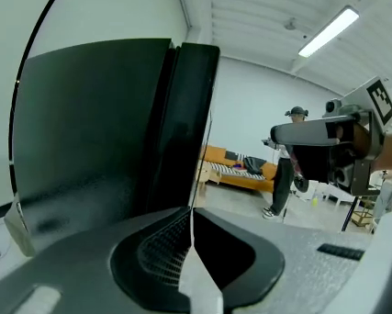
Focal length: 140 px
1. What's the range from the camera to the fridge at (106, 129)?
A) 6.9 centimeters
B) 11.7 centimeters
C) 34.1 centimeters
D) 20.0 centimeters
B
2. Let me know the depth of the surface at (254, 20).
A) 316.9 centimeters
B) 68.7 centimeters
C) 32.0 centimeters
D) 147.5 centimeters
D
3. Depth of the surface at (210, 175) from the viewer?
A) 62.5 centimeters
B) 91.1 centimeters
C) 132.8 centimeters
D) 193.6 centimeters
D
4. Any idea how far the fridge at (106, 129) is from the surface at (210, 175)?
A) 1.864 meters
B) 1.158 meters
A
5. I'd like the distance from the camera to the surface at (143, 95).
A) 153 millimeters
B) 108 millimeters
B
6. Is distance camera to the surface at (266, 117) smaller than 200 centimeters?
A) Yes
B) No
B
